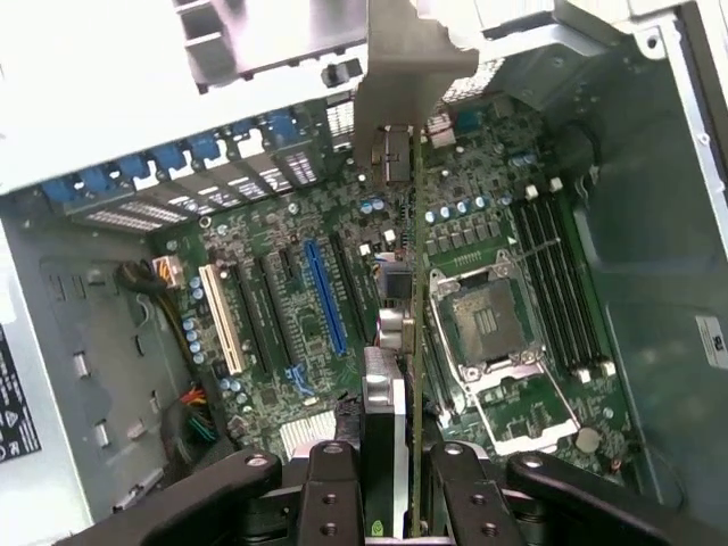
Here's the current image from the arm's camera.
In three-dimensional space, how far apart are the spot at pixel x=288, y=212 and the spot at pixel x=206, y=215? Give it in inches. Straight line: 2.5 in.
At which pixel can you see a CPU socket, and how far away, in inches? x=485, y=325, 13.8 in
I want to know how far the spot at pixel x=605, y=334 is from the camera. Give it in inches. It's about 13.9 in away.
